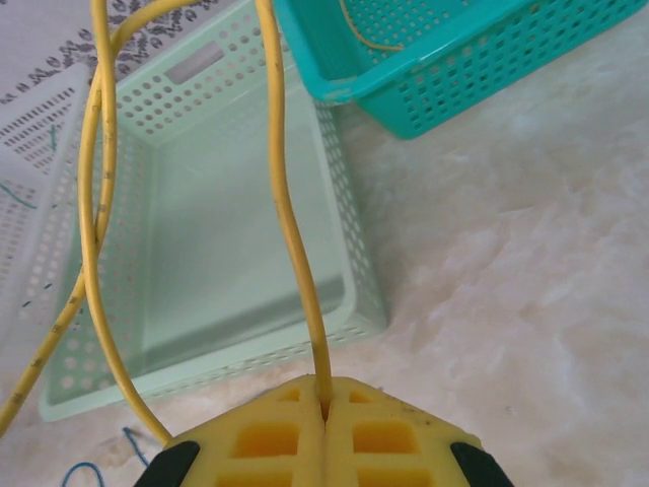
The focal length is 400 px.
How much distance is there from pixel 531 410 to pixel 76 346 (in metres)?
0.328

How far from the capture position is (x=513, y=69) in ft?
0.922

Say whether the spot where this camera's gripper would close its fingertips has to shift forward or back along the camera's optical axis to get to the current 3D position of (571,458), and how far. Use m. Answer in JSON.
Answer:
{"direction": "forward", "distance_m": 0.109}

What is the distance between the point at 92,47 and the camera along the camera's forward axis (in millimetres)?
506

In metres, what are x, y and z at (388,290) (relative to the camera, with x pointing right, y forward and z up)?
(0.045, 0.283, -0.030)

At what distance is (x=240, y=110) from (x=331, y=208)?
10.47 inches

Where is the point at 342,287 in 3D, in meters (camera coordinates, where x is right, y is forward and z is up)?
(0.013, 0.299, -0.030)

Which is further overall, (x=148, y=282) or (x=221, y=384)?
(x=148, y=282)

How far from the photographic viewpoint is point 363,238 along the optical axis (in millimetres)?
290

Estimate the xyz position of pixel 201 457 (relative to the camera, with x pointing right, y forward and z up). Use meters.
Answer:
(-0.019, 0.060, -0.032)

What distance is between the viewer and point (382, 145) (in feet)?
1.100

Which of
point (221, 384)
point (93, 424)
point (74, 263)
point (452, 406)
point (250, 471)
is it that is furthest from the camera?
point (93, 424)

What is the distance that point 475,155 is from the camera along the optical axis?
29.3 centimetres

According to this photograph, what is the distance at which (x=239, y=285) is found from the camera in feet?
1.136

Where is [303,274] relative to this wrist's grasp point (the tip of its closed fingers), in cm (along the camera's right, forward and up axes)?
(-0.6, 0.7, 2.9)

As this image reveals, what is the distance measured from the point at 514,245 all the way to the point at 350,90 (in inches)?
5.58

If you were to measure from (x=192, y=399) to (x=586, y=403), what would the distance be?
0.277 meters

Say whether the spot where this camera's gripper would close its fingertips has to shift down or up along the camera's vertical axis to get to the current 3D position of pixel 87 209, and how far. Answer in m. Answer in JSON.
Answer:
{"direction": "up", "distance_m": 0.045}

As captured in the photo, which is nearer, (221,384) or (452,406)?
(452,406)

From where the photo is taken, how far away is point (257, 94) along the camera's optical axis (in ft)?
1.432

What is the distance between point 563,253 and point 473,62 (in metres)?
0.132

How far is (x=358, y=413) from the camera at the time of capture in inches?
2.88

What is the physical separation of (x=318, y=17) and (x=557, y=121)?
21.2 centimetres

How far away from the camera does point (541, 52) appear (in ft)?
0.895

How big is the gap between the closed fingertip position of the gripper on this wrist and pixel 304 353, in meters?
0.195

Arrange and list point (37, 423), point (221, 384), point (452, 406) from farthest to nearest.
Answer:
point (37, 423)
point (221, 384)
point (452, 406)

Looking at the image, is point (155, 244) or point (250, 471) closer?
point (250, 471)
